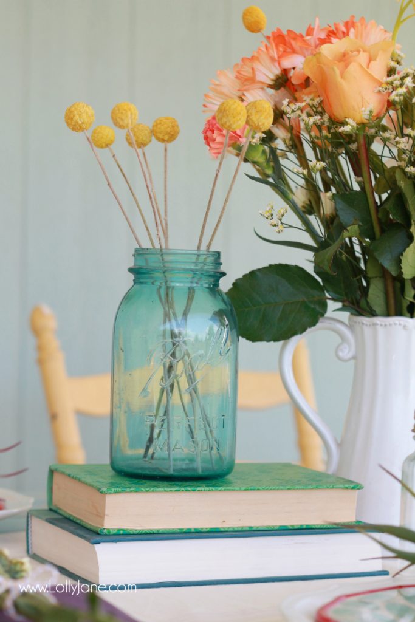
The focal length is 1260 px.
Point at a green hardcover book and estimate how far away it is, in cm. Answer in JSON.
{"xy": [202, 500], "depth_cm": 92.2}
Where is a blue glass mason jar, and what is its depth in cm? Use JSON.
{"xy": [174, 370], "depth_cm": 95.4}
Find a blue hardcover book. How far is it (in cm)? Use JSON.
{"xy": [199, 554], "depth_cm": 91.1}
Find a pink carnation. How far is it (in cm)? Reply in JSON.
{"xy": [219, 136], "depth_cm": 106.1}
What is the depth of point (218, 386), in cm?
97.3
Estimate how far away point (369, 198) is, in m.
1.041
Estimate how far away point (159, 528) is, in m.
0.909
